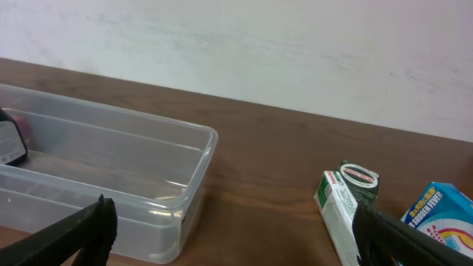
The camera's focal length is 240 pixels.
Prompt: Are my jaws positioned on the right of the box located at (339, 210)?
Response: no

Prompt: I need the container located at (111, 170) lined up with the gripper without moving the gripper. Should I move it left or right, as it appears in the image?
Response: right

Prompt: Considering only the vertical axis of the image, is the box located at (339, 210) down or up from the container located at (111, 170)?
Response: down

